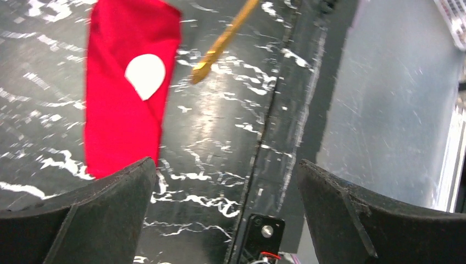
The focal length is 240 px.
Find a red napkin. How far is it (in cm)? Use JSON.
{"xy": [134, 34], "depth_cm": 30.8}
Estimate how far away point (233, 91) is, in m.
0.38
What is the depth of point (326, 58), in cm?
44.7
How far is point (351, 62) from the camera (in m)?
0.47
